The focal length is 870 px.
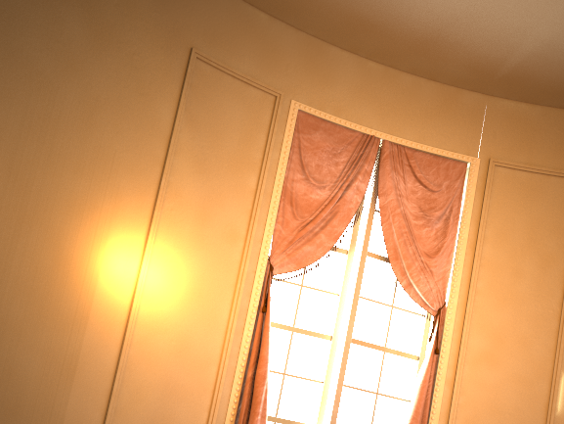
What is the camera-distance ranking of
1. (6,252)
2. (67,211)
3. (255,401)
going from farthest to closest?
1. (255,401)
2. (67,211)
3. (6,252)

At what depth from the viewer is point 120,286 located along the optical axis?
16.7ft

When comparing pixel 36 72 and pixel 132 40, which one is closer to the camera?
pixel 36 72

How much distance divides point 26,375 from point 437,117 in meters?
3.33

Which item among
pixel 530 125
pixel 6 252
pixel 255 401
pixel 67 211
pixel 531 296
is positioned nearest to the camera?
pixel 6 252

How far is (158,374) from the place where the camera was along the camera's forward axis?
203 inches

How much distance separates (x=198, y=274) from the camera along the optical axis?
5.41 metres

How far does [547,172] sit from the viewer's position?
6.15 meters

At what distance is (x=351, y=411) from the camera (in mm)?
5741

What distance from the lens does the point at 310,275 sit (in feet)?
19.6

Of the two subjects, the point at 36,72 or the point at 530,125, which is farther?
the point at 530,125

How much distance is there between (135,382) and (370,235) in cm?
196

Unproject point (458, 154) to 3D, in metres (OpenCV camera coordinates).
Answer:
(1.27, -0.41, 6.21)

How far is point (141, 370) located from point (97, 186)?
1089mm

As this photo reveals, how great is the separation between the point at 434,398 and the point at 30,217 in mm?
2823

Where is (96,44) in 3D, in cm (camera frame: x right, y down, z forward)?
(-104, -93, 512)

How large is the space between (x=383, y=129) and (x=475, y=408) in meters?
2.04

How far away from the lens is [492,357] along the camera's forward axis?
5797mm

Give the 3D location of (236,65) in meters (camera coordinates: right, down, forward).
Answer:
(-0.29, -0.94, 5.78)

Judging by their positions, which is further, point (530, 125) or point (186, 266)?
point (530, 125)

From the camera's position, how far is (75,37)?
5.01m

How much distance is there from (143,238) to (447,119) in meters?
2.41

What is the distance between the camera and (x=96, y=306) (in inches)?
196
